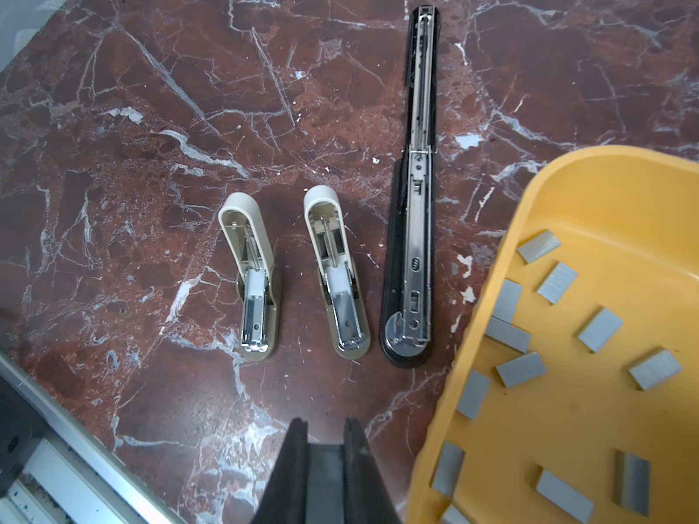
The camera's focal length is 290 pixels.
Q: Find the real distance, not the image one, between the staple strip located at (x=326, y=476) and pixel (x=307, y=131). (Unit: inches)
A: 10.3
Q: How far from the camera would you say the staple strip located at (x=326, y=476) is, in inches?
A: 2.8
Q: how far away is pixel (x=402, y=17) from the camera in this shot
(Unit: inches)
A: 12.1
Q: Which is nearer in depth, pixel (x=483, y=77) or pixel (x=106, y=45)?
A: pixel (x=483, y=77)
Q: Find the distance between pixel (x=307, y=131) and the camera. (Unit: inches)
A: 10.8
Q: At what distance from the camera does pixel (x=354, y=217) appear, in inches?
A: 9.6
